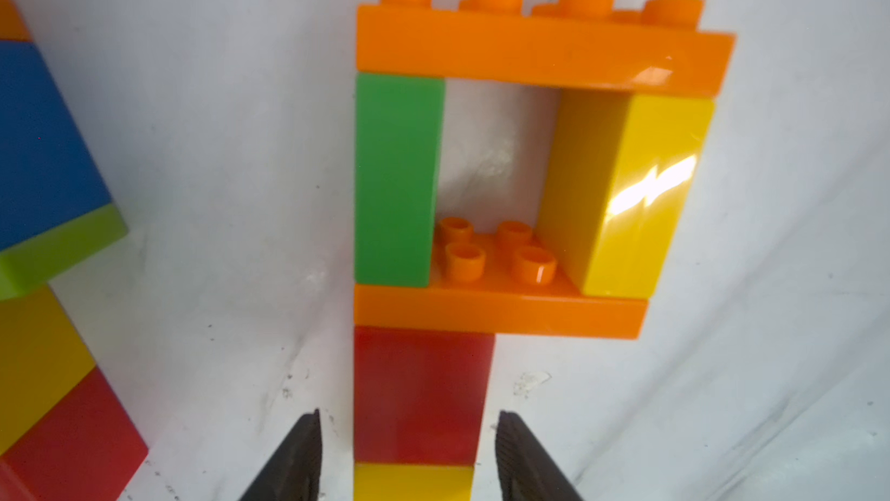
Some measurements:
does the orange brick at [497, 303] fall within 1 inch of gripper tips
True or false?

False

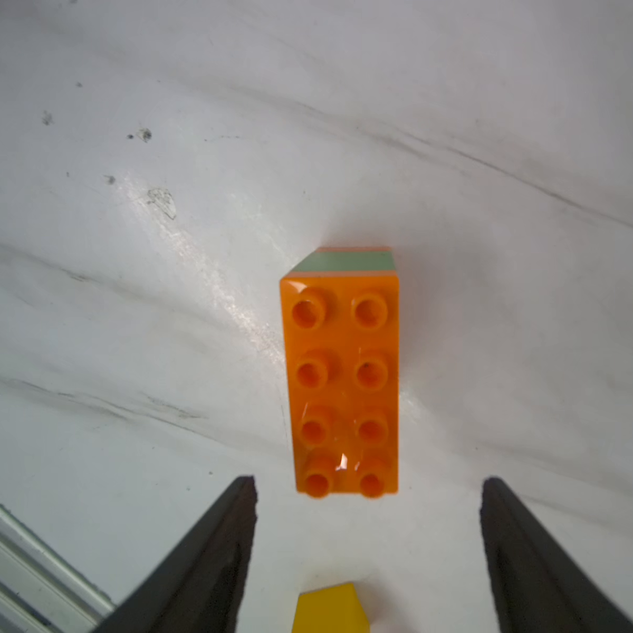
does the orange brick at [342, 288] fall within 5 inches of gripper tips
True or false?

True

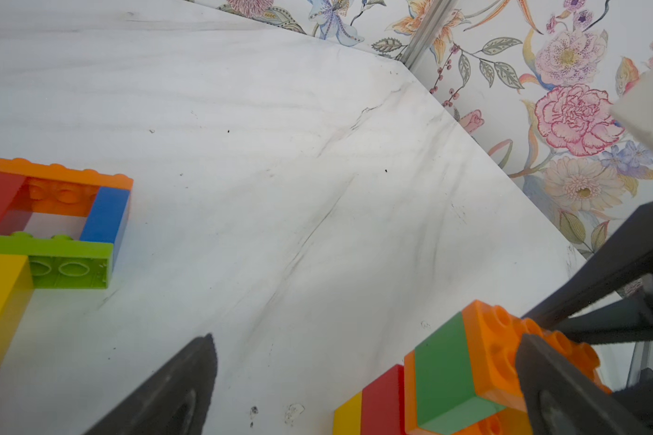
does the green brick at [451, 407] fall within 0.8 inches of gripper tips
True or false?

False

